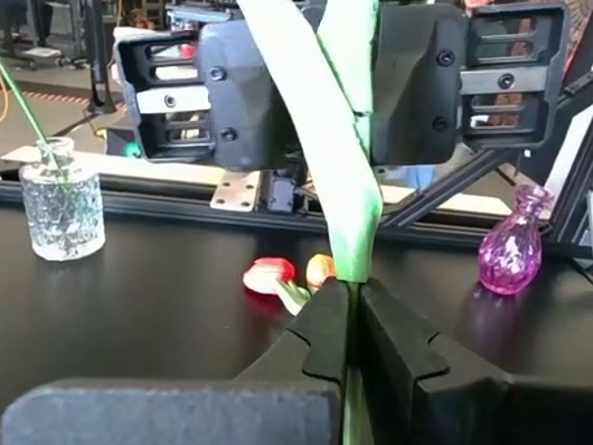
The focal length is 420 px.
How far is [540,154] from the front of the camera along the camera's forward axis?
290.8 centimetres

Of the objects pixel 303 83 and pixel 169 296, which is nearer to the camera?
pixel 303 83

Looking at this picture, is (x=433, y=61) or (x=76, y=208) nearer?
(x=433, y=61)

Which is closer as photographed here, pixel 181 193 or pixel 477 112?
pixel 477 112

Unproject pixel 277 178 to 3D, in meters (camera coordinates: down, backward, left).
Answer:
(-0.051, -0.492, 0.021)

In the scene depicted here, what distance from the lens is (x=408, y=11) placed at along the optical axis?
0.469 ft

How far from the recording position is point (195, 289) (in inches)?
15.34

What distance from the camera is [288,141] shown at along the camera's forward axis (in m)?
0.17

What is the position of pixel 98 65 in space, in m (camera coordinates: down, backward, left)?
(-1.435, -3.924, 1.812)

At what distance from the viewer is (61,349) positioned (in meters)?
0.31

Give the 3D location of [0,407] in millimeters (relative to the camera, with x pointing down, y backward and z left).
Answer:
(114, -264, 182)

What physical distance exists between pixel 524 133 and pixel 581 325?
1.063ft

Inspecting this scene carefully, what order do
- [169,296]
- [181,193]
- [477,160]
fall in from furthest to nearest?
[181,193]
[477,160]
[169,296]

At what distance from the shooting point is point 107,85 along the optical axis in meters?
3.96

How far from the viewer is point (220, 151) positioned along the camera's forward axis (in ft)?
0.57

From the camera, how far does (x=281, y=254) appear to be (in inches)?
18.05

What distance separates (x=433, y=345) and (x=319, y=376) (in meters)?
0.02

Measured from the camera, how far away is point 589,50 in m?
2.57

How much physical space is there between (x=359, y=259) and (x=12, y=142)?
3494mm

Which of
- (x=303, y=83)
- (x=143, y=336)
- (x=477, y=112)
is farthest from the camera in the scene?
(x=143, y=336)

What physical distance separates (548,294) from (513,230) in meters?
0.09

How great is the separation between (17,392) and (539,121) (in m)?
0.33

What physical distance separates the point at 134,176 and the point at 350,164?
0.56 metres
